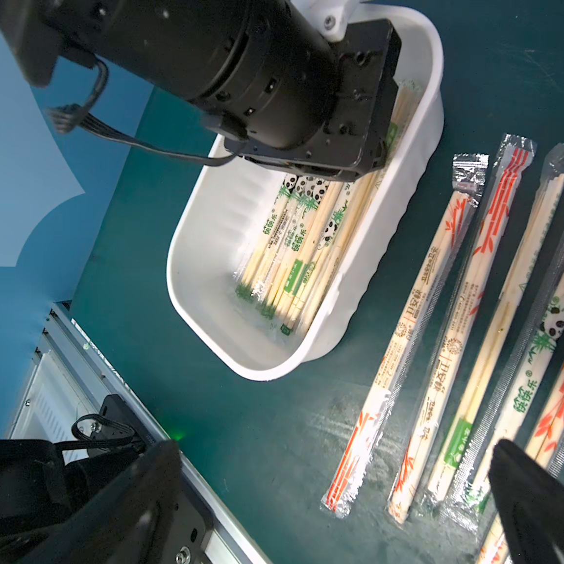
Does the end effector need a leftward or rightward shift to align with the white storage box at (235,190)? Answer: left
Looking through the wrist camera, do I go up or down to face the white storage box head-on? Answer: up
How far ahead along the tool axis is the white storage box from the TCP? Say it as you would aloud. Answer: twenty-five centimetres
